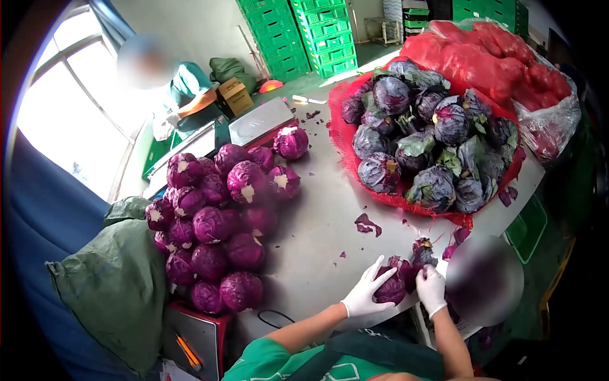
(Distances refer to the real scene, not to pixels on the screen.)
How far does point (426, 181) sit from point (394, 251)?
22.2 cm

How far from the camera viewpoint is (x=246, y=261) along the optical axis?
0.508 m

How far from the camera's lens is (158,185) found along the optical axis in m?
1.024

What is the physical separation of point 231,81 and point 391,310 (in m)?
2.836

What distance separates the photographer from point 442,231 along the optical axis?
0.491 m

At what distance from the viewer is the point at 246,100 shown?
2.342 metres

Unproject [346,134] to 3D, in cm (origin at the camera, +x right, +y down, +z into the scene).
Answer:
(14.5, -22.5, 72.6)

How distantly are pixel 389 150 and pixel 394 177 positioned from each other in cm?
14.7

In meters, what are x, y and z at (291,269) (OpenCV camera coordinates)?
(-0.054, 0.231, 0.551)

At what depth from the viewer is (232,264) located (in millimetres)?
507

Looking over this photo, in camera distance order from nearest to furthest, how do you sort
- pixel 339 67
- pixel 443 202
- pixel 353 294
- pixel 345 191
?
1. pixel 353 294
2. pixel 443 202
3. pixel 345 191
4. pixel 339 67

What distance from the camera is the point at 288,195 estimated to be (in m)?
0.620

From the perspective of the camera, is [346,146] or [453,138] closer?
[453,138]

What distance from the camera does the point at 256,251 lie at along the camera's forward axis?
537 mm

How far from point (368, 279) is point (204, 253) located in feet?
1.403

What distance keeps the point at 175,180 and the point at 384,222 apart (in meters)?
0.656

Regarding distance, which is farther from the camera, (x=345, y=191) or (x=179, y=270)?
(x=345, y=191)

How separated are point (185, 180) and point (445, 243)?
0.817 meters

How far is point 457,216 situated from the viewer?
471mm

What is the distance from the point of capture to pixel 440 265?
439mm

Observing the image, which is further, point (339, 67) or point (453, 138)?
point (339, 67)

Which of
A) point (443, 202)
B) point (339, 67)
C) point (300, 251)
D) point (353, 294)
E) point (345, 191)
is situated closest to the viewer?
point (353, 294)

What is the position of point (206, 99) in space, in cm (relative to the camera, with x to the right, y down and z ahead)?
(-57.1, -51.3, 88.7)
